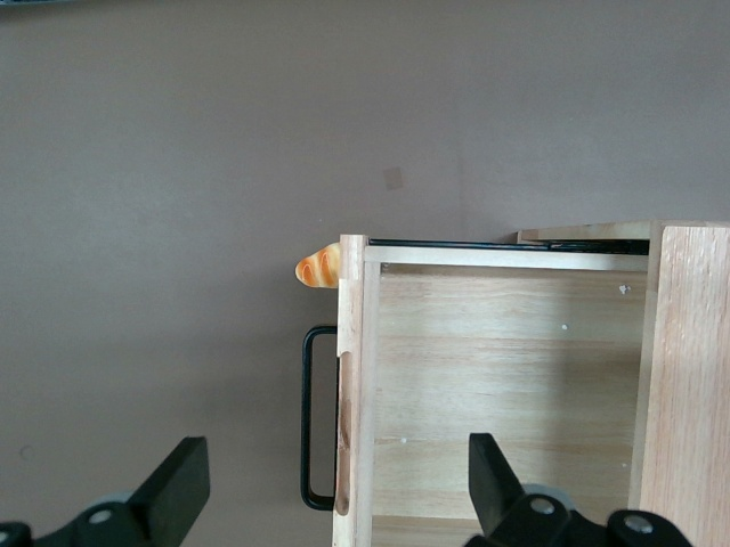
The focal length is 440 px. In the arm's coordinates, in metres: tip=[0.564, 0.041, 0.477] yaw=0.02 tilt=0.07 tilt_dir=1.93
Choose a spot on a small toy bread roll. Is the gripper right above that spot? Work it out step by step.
Small toy bread roll: at (317, 270)
Going straight down, the gripper lands at: (356, 328)
Error right in the picture ~ -0.065 m
Error up in the picture ~ 0.024 m
Picture right, in the arm's axes = (cos(yaw), sin(yaw)) = (cos(0.02), sin(0.02)) = (1.000, 0.020)
Picture up, in the arm's axes = (-sin(yaw), cos(yaw)) = (-0.020, 1.000)
Move = error right * picture right + error up * picture up = -0.065 * (1.000, 0.020) + 0.024 * (-0.020, 1.000) = (-0.065, 0.023) m
Goal = tip + move = (0.564, 0.041) + (-0.065, 0.023) = (0.499, 0.064) m
Length of the move = sqrt((-0.065)**2 + 0.023**2) = 0.069 m
Lined up (within 0.02 m)? 0.069 >= 0.02, so no
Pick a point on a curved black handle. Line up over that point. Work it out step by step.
Curved black handle: at (317, 501)
Going straight down, the gripper lands at: (356, 328)
Error right in the picture ~ -0.038 m
Error up in the picture ~ -0.167 m
Picture right, in the arm's axes = (cos(yaw), sin(yaw)) = (cos(0.02), sin(0.02)) = (1.000, 0.020)
Picture up, in the arm's axes = (-sin(yaw), cos(yaw)) = (-0.020, 1.000)
Move = error right * picture right + error up * picture up = -0.038 * (1.000, 0.020) + (-0.167) * (-0.020, 1.000) = (-0.035, -0.168) m
Goal = tip + move = (0.564, 0.041) + (-0.035, -0.168) = (0.529, -0.127) m
Length of the move = sqrt((-0.035)**2 + (-0.168)**2) = 0.172 m
Lined up already (within 0.02 m)? 0.172 >= 0.02, so no
